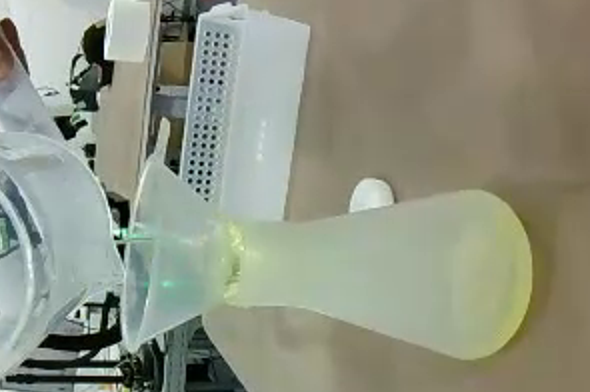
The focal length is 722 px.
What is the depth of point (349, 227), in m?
0.382
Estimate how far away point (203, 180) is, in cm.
93.0
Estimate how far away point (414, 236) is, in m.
0.383
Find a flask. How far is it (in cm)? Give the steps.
Location: (382, 268)
Edge pixels: (224, 275), (533, 275)
Span in pixels = 533 - 224 = 309 px
Physical span ≈ 17.2 cm
Depth = focal length * physical span / span in pixels = 722 * 17.2 / 309 = 40.2 cm
